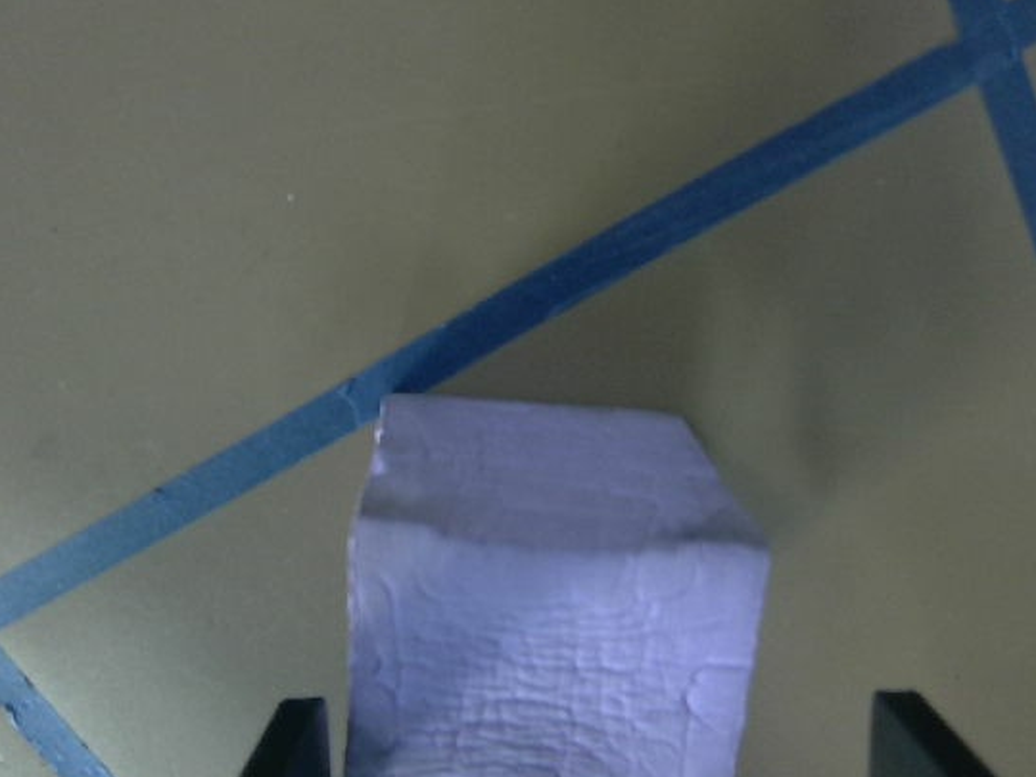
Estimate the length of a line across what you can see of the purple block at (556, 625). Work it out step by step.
Actual size ≈ 6.0 cm
Edge pixels: (347, 618), (758, 632)
Size in pixels = √((758 − 347)² + (632 − 618)²) = 411 px
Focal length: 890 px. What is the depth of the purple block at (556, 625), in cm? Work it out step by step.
Distance = focal length × actual size ÷ size in pixels = 890 × 6.0 ÷ 411 = 13.0 cm
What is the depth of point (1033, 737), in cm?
22.0
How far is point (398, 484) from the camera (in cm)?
13.8
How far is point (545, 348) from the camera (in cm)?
18.0
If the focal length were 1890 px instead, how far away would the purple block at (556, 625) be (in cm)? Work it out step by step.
Distance = focal length × actual size ÷ size in pixels = 1890 × 6.0 ÷ 411 = 27.6 cm
